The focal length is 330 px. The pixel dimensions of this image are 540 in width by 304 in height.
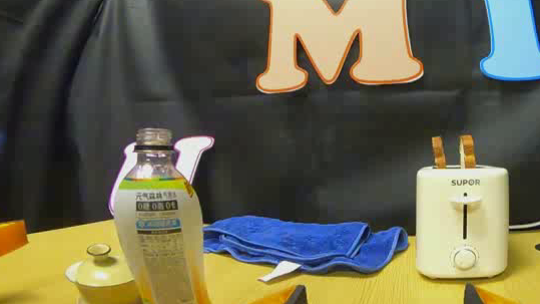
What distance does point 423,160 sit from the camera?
637 millimetres

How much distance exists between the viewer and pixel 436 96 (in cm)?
61.2

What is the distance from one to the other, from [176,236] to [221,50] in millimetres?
752

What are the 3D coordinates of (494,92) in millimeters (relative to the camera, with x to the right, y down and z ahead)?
(461, -149, 547)

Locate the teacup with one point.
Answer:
(106, 281)

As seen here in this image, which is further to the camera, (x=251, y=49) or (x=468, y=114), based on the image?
(x=251, y=49)

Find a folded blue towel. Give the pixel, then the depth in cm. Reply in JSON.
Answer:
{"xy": [302, 241], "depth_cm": 58.6}

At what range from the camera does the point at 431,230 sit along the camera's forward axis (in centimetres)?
37.2

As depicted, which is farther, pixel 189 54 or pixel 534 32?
pixel 189 54

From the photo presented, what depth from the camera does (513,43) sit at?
512 millimetres

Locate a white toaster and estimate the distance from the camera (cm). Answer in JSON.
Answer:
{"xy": [462, 222], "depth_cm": 34.0}

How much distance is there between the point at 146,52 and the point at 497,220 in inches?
44.00

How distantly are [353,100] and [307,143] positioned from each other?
0.158 m

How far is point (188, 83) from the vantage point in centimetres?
92.3

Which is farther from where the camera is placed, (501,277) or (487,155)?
(487,155)

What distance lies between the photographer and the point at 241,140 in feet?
2.765

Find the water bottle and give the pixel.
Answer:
(161, 236)

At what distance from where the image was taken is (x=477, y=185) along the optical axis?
330 millimetres

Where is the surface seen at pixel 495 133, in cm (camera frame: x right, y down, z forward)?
(46.0, -4.5, 54.7)

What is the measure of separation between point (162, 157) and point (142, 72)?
3.027 ft

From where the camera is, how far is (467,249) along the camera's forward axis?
330 millimetres
